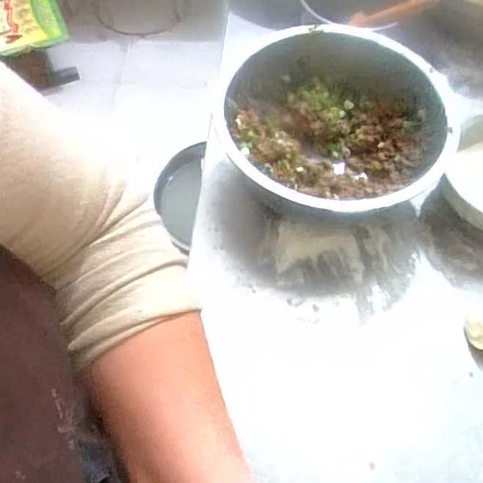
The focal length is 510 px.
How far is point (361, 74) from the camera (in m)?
0.496
